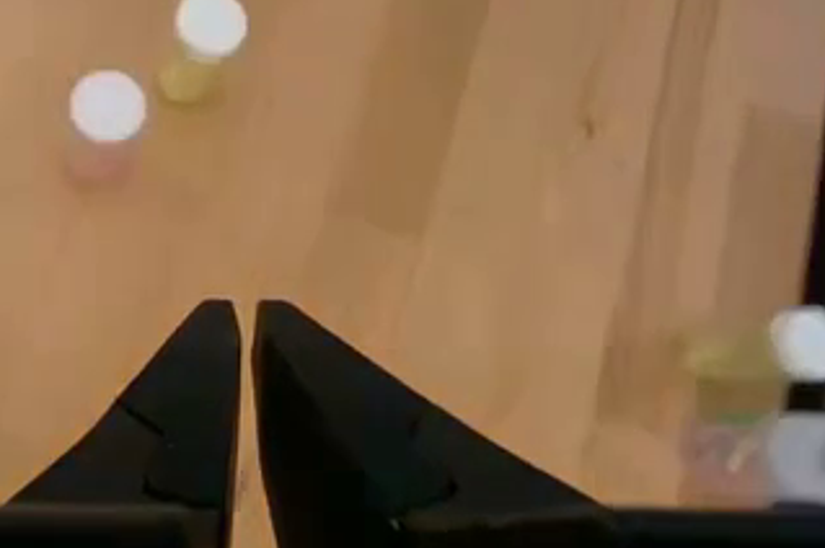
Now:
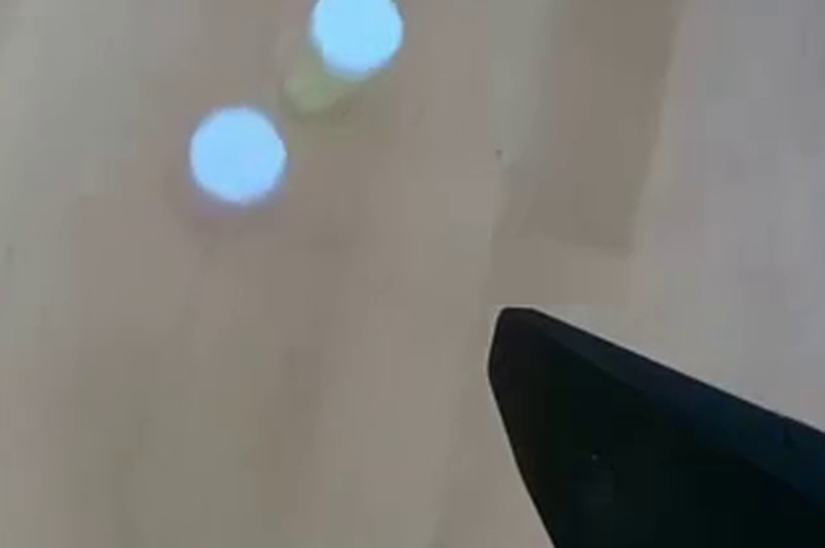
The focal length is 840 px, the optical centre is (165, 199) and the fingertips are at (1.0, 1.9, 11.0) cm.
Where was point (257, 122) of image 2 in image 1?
[127, 84]
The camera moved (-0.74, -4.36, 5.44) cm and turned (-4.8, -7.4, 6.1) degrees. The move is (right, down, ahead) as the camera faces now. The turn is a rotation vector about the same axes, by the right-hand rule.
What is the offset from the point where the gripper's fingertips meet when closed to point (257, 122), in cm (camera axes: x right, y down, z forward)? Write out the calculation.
Same point in image 1: (127, 84)
Lens distortion: small
Corrected for the turn = (127, 84) rotated by (4.8, 7.4, -6.1) degrees = (220, 10)
Disparity in y = 10 - 122 = -112 px
Pixels from centre = 10 - 199 = -189 px
Depth = (focal length × move down - pixels from centre × move ahead) / disparity = (840 × (-4.36) - (-189) × 5.44) / (-112) = (-3662.4 - (-1028.16)) / (-112) = -2634.24 / (-112) = 23.5 cm
Right of the camera = (x - centre x) × depth / focal length = (257 - 165) × 23.5 / 840 = 2.6 cm
Down from the camera = (y - centre y) × depth / focal length = (122 - 199) × 23.5 / 840 = -2.2 cm
Offset = (right, down, depth) - fingertips = (2.6, -2.2, 23.5) - (1.0, 1.9, 11.0) = (1.6, -4.1, 12.5) cm
Would the fingertips close on that exact spot? no
